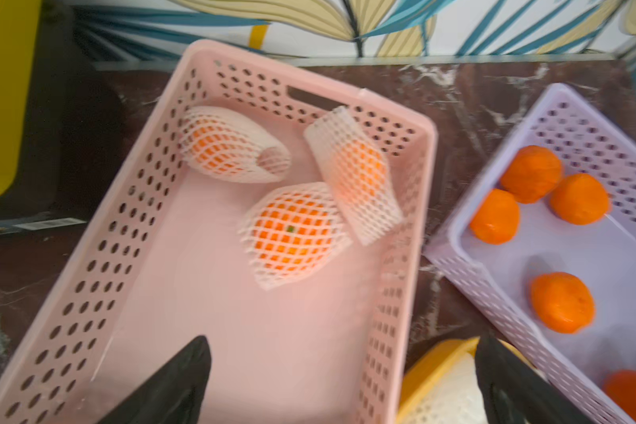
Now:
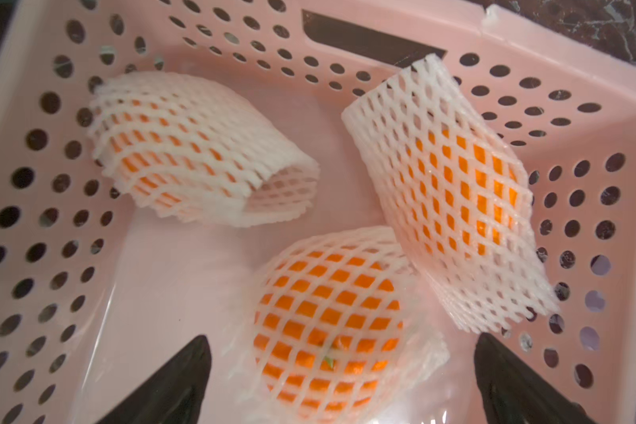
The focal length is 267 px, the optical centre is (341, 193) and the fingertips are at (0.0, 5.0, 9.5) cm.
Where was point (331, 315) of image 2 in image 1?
[296, 218]
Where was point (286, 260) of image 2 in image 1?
[272, 196]
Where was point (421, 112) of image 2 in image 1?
[338, 129]
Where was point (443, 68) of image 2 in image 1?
[347, 111]
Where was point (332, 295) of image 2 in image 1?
[296, 210]
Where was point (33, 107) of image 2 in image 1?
[168, 114]
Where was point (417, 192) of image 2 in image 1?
[337, 165]
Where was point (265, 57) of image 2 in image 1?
[266, 105]
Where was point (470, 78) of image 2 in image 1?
[361, 117]
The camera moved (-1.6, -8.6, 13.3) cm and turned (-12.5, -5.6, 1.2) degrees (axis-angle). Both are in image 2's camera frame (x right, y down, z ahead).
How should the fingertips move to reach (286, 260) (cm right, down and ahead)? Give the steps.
Match in image 1: (272, 196)
Lens distortion: small
Corrected for the turn = (272, 196) rotated by (12.5, 5.6, -1.2) degrees = (298, 139)
Parallax in y = 139 − 260 = -121 px
Pixels from centre = 139 − 193 = -54 px
Depth = (focal length × move down − pixels from centre × move ahead) ÷ parallax = (267 × (-8.6) − (-54) × 13.3) ÷ (-121) = (-2296.2 − (-718.2)) ÷ (-121) = -1578 ÷ (-121) = 13.0 cm
Right of the camera ≈ -2.7 cm
Down from the camera ≈ 3.1 cm
Offset = (right, down, depth) − fingertips = (-2.7, 3.1, 13.0) − (0.0, 5.0, 9.5) = (-2.7, -1.9, 3.5) cm
Between the fingers? no
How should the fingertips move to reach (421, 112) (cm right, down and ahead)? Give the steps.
Match in image 1: (338, 129)
Lens distortion: small
Corrected for the turn = (338, 129) rotated by (12.5, 5.6, -1.2) degrees = (363, 62)
Parallax in x = 363 − 421 = -58 px
Pixels from centre = 363 − 341 = 22 px
Depth = (focal length × move right − pixels from centre × move ahead) ÷ parallax = (267 × (-1.6) − 22 × 13.3) ÷ (-58) = (-427.2 − 292.6) ÷ (-58) = -719.8 ÷ (-58) = 12.4 cm
Right of the camera ≈ 3.7 cm
Down from the camera ≈ -3.5 cm
Offset = (right, down, depth) − fingertips = (3.7, -3.5, 12.4) − (0.0, 5.0, 9.5) = (3.7, -8.5, 2.9) cm
Between the fingers? no
